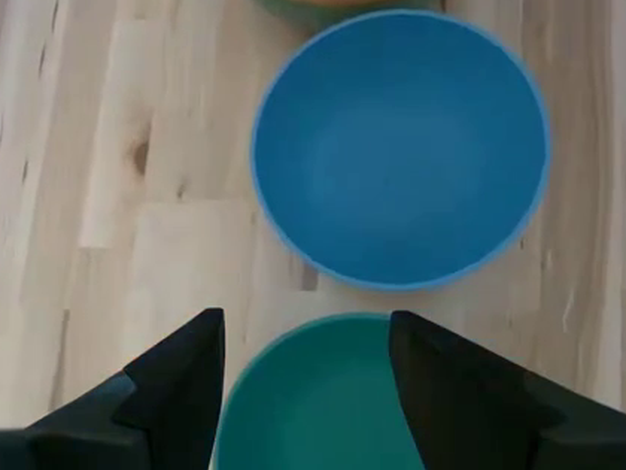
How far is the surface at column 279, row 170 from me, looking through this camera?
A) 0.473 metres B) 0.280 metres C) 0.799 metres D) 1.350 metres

B

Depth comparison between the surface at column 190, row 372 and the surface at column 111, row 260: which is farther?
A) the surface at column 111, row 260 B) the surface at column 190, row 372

A

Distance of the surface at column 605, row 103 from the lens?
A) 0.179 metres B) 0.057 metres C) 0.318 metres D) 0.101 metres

C

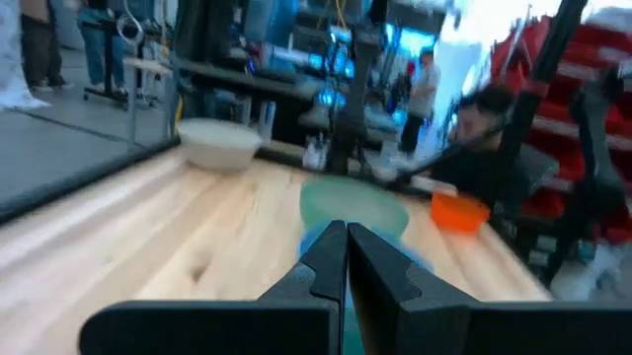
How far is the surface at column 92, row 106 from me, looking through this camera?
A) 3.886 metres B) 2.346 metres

A

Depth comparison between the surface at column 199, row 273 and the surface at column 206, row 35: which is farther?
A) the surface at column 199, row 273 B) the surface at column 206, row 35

B

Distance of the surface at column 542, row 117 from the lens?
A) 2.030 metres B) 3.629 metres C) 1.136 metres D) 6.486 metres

A

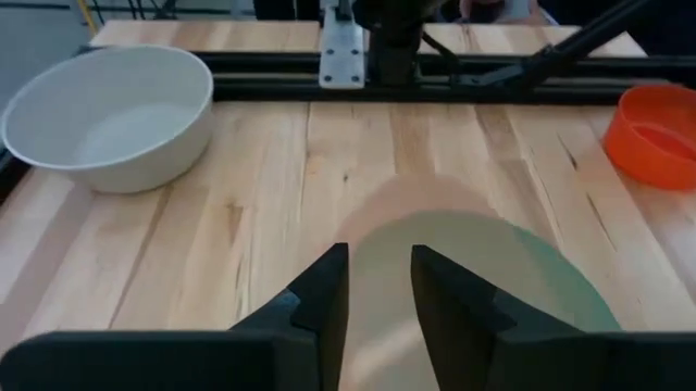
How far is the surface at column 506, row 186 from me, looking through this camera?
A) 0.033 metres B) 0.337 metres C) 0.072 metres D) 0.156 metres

B

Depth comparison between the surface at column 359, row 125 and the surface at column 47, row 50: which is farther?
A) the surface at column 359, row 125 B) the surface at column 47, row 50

B

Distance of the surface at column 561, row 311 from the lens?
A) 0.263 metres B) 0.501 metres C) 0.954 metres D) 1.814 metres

A

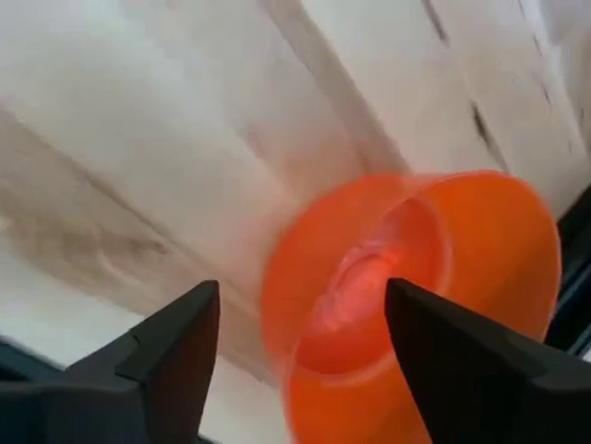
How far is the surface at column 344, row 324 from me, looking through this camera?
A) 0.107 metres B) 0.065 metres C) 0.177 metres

C

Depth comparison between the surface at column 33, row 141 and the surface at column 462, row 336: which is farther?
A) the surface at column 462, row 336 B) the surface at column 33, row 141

B

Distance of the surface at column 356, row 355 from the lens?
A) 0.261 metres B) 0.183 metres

B

